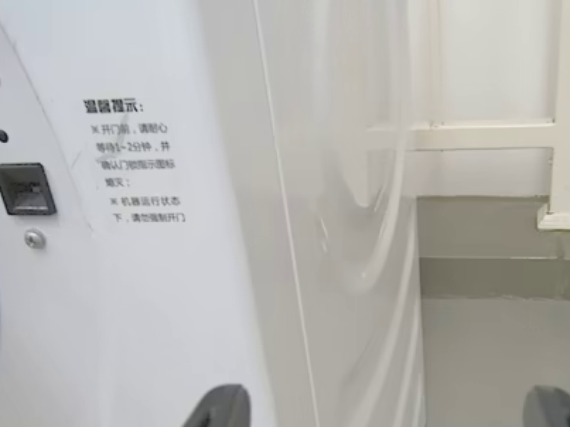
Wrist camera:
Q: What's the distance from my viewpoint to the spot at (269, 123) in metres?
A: Approximately 0.303 metres
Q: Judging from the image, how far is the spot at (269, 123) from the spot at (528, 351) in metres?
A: Approximately 0.816 metres
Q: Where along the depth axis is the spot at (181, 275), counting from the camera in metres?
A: Approximately 0.287 metres
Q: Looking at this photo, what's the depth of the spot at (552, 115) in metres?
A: Approximately 1.235 metres
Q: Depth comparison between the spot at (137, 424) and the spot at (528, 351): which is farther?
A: The spot at (528, 351)
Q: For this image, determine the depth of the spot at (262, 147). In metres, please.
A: Approximately 0.296 metres
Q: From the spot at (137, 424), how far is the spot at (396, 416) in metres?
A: Approximately 0.346 metres
